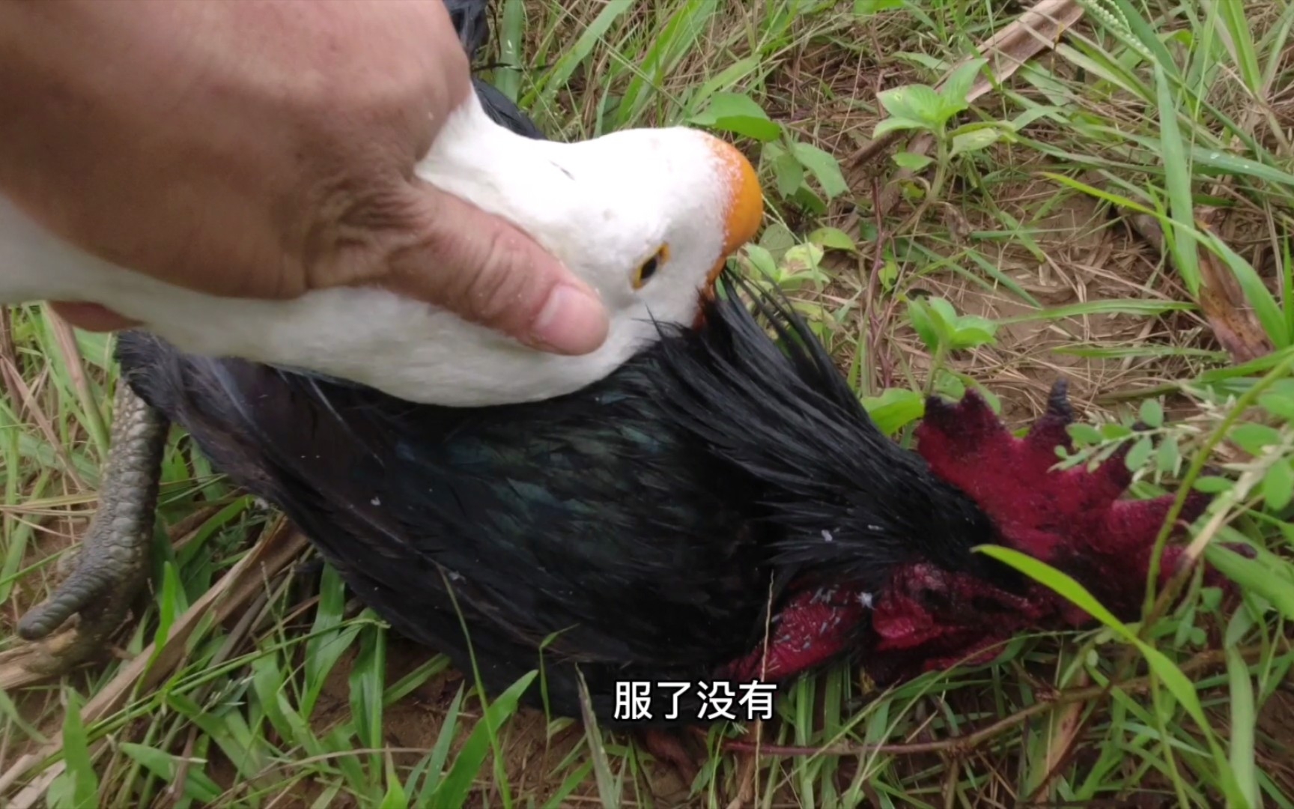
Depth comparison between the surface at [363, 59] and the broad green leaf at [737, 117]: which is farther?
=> The broad green leaf at [737, 117].
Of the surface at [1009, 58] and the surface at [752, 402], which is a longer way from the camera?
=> The surface at [1009, 58].
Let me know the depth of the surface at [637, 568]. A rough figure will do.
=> Approx. 41 cm.
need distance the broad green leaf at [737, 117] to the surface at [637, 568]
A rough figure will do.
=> Approx. 24 cm.
